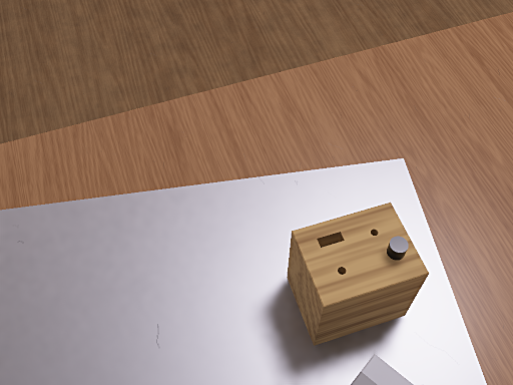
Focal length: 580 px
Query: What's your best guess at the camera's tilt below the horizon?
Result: 57 deg.
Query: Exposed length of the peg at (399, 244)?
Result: 0.010 meters.
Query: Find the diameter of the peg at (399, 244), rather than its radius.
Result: 0.011 meters.
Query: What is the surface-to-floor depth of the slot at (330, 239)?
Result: 0.013 meters.
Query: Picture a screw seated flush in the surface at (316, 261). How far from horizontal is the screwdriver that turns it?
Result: 90 deg.
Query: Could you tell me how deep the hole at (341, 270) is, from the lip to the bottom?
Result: 0.007 meters.
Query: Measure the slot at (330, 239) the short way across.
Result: 0.006 meters.
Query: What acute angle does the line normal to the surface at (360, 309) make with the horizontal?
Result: 0 deg.
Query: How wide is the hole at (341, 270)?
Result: 0.005 meters.
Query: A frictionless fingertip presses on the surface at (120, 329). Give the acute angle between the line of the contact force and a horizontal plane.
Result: 90 deg.
